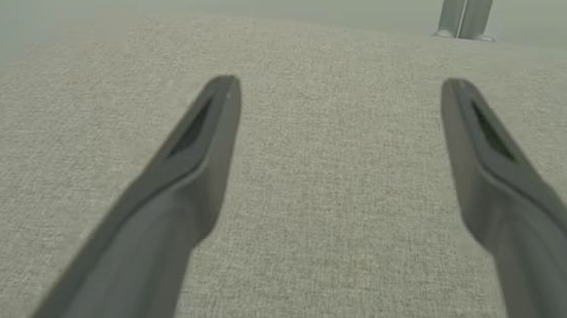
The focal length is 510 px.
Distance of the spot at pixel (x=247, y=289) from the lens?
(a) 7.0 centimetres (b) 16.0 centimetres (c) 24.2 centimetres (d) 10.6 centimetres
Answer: c
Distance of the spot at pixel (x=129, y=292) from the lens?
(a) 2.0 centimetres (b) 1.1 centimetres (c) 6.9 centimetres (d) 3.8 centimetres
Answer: c
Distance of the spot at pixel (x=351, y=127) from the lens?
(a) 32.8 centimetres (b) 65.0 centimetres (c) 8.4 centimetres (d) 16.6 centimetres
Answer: a
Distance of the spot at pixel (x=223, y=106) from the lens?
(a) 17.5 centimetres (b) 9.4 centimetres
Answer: b
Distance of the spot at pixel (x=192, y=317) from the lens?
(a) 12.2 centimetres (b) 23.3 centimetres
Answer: b
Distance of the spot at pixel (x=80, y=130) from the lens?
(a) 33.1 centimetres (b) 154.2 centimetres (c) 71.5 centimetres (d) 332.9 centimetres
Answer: a
